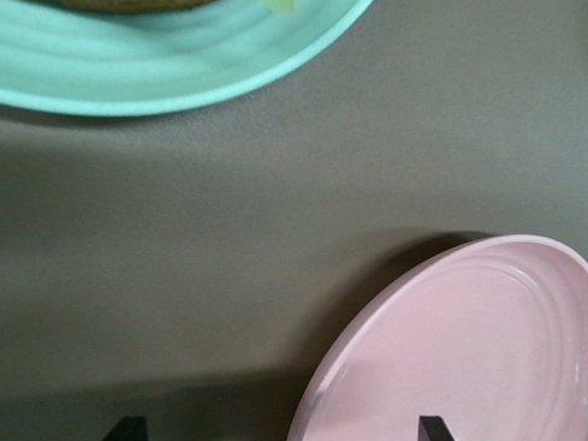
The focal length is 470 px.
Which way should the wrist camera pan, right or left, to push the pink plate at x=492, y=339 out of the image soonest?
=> left
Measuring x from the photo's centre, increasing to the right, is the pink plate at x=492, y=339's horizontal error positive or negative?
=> positive
